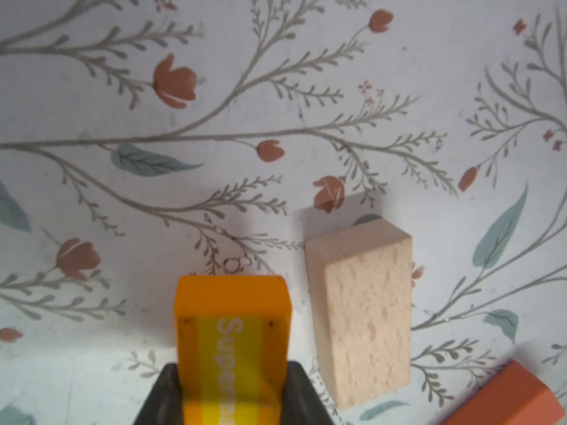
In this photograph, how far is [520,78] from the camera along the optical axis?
0.375ft

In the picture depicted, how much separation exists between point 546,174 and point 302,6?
112 mm

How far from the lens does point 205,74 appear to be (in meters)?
0.079

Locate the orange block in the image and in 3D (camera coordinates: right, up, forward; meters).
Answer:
(230, 361), at (-0.014, -0.035, 0.079)

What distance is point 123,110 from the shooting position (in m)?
0.074

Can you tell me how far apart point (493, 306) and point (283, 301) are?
117 millimetres

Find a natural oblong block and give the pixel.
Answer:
[366, 313]

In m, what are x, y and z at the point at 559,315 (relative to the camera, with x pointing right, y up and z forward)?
(0.126, -0.044, 0.171)

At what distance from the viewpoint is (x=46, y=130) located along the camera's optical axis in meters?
0.069

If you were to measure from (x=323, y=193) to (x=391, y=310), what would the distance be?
4.3 cm

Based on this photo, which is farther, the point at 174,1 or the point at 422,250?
the point at 422,250

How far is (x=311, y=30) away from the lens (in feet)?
0.278

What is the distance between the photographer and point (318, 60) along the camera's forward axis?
3.47 inches

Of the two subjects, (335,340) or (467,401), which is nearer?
(335,340)

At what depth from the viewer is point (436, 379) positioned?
158mm

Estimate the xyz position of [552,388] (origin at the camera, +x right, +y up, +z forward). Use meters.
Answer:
(0.139, -0.086, 0.194)

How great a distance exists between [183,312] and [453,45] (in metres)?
0.105

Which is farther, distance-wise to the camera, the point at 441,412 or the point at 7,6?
the point at 441,412

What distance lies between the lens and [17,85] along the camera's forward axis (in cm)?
6.4
